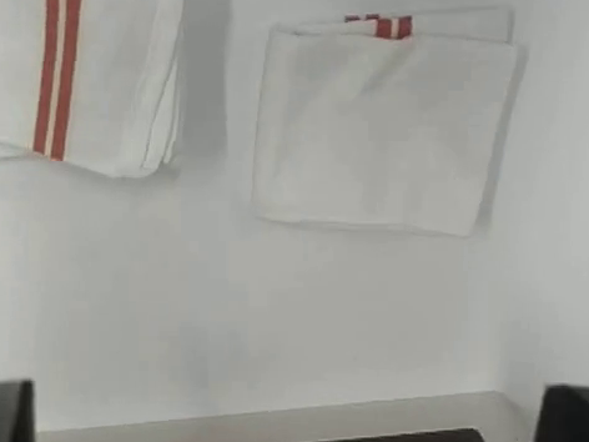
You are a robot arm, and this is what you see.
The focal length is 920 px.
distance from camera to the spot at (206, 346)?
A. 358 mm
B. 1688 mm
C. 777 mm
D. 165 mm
C
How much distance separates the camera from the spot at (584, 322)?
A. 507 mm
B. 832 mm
B
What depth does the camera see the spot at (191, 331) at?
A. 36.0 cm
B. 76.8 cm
B
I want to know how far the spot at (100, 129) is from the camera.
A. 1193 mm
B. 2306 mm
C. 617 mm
C
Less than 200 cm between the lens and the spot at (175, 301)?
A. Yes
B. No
A
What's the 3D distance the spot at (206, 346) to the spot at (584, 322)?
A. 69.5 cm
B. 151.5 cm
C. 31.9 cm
C
